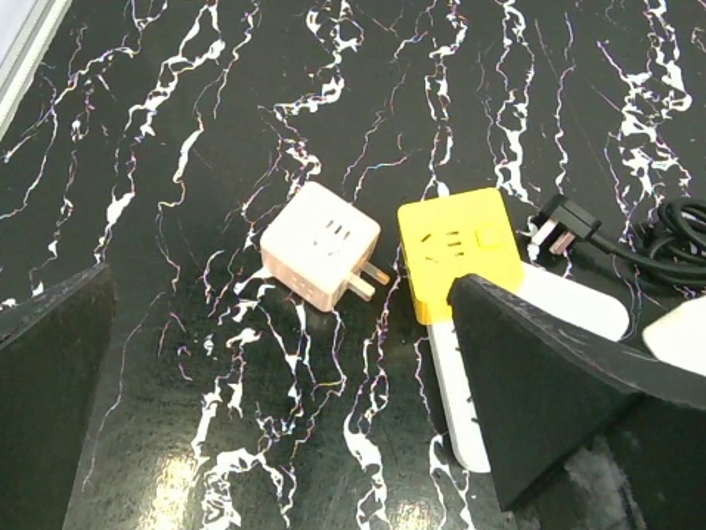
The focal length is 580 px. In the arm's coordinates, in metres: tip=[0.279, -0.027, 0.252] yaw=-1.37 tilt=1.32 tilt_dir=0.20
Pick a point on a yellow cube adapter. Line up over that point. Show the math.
Yellow cube adapter: at (458, 235)
Going straight down, the gripper lands at: (285, 410)
Gap right in the image ≈ 0.093 m
Gap up in the image ≈ 0.081 m
Image right, in the arm's axes = (cos(yaw), sin(yaw)) = (cos(-1.37), sin(-1.37)) = (0.199, -0.980)
Image up, in the arm's axes = (-sin(yaw), cos(yaw)) = (0.980, 0.199)
Move = gap right × image right + gap up × image up = 0.093 × (0.199, -0.980) + 0.081 × (0.980, 0.199) = (0.098, -0.075) m
Goal = tip + move = (0.279, -0.027) + (0.098, -0.075) = (0.377, -0.102) m
Distance to move = √(0.098² + (-0.075)²) = 0.123 m
Already lined up (within 0.02 m)? 0.123 ≥ 0.02, so no
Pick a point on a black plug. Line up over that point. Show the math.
Black plug: at (563, 225)
Going straight down, the gripper lands at: (285, 410)
Gap right in the image ≈ 0.189 m
Gap up in the image ≈ 0.121 m
Image right, in the arm's axes = (cos(yaw), sin(yaw)) = (cos(-1.37), sin(-1.37)) = (0.199, -0.980)
Image up, in the arm's axes = (-sin(yaw), cos(yaw)) = (0.980, 0.199)
Move = gap right × image right + gap up × image up = 0.189 × (0.199, -0.980) + 0.121 × (0.980, 0.199) = (0.156, -0.161) m
Goal = tip + move = (0.279, -0.027) + (0.156, -0.161) = (0.435, -0.188) m
Distance to move = √(0.156² + (-0.161)²) = 0.224 m
Already lined up (within 0.02 m)? 0.224 ≥ 0.02, so no
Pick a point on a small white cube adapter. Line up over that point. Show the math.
Small white cube adapter: at (316, 247)
Going straight down, the gripper lands at: (285, 410)
Gap right in the image ≈ 0.017 m
Gap up in the image ≈ 0.088 m
Image right, in the arm's axes = (cos(yaw), sin(yaw)) = (cos(-1.37), sin(-1.37)) = (0.199, -0.980)
Image up, in the arm's axes = (-sin(yaw), cos(yaw)) = (0.980, 0.199)
Move = gap right × image right + gap up × image up = 0.017 × (0.199, -0.980) + 0.088 × (0.980, 0.199) = (0.090, 0.001) m
Goal = tip + move = (0.279, -0.027) + (0.090, 0.001) = (0.369, -0.026) m
Distance to move = √(0.090² + 0.001²) = 0.090 m
Already lined up (within 0.02 m)? 0.090 ≥ 0.02, so no
